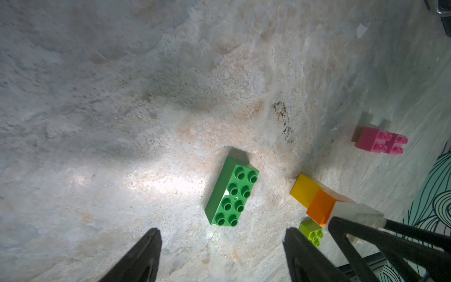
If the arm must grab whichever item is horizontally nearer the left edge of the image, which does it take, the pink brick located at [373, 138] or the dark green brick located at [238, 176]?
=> the dark green brick
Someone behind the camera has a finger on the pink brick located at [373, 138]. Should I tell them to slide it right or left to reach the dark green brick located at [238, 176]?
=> left
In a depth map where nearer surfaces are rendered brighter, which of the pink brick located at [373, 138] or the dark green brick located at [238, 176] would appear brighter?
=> the dark green brick
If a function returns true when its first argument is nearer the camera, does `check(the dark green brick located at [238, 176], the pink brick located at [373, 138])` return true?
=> yes
